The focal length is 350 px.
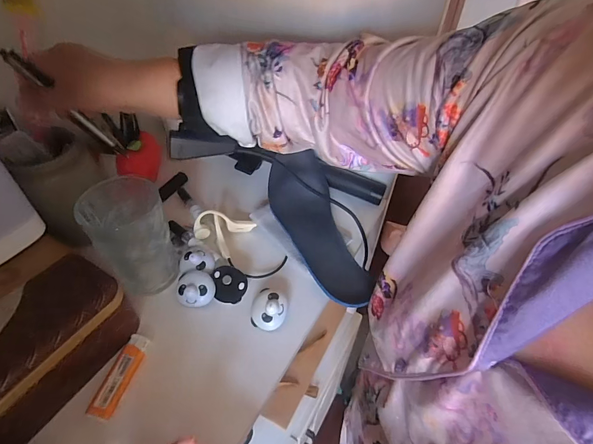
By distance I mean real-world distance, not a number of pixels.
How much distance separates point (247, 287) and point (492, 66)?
1.045ft

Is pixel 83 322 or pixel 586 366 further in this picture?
pixel 83 322

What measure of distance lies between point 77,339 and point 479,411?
0.322 m

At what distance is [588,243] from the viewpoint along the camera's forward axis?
171 mm

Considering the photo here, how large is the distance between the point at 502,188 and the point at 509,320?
0.275 feet

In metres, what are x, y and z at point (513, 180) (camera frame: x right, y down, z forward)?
(0.138, -0.026, 0.220)

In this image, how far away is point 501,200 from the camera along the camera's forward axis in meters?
0.229

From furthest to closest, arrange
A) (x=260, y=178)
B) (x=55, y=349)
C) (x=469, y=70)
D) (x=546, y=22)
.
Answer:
(x=260, y=178) > (x=55, y=349) > (x=469, y=70) > (x=546, y=22)

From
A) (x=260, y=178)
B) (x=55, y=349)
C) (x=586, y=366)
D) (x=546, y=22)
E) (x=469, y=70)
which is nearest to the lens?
(x=586, y=366)

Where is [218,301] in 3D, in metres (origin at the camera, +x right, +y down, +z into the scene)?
(-0.091, 0.093, 0.405)

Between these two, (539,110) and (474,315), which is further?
(474,315)

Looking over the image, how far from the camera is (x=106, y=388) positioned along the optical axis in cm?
33.0

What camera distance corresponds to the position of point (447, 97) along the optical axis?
250mm

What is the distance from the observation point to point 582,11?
0.189 metres

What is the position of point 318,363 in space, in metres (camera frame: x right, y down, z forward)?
(0.047, 0.294, 0.721)

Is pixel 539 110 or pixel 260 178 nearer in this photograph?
pixel 539 110

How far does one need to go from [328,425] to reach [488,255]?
1.011 meters

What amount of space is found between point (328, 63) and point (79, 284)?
31.0 cm

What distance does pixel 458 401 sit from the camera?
23.7 centimetres

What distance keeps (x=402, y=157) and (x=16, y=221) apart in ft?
1.252

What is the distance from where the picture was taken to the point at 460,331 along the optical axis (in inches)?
9.60

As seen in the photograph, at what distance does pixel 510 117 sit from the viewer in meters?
0.221

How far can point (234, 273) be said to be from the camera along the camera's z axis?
0.413 metres
